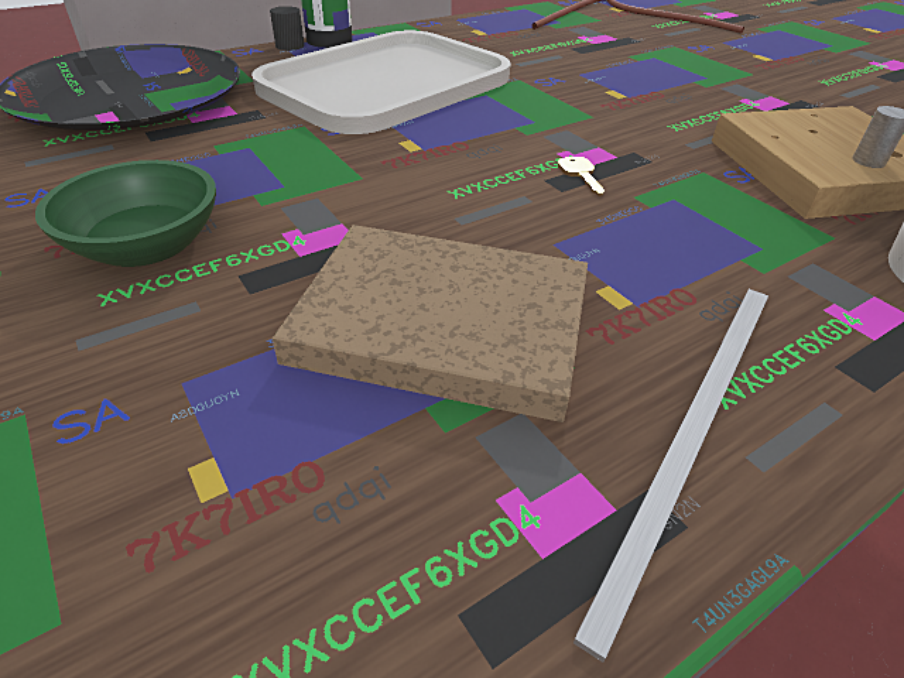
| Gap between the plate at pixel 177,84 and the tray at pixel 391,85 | 1 centimeter |
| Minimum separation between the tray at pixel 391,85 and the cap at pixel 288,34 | 5 centimeters |
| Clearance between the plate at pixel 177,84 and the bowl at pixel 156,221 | 8 centimeters |
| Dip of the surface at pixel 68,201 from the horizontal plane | 66° |
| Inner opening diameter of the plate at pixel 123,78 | 17 centimeters |
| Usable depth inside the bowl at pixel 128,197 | 2 centimeters |
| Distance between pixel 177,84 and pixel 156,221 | 22 centimeters |
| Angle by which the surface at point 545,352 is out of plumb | 90° |
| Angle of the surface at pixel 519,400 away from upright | 0° |
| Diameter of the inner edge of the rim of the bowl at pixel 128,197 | 8 centimeters |
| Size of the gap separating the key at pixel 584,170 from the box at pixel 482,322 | 10 centimeters |
